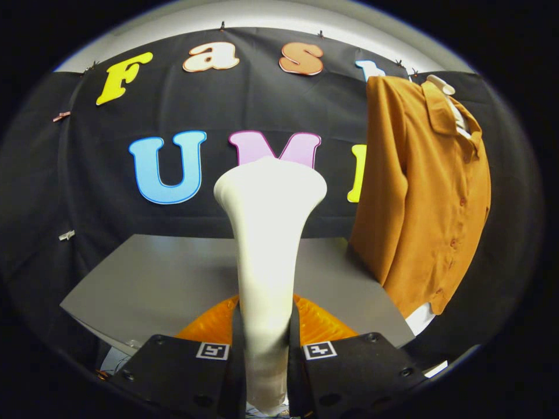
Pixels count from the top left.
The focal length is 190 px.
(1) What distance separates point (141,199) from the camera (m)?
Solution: 0.634 m.
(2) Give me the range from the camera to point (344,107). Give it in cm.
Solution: 69.7 cm.
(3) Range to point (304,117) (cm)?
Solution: 67.9 cm.
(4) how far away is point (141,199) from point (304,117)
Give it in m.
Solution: 0.761 m.
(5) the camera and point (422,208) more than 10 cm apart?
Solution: Yes.
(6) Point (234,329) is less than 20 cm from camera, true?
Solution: Yes.
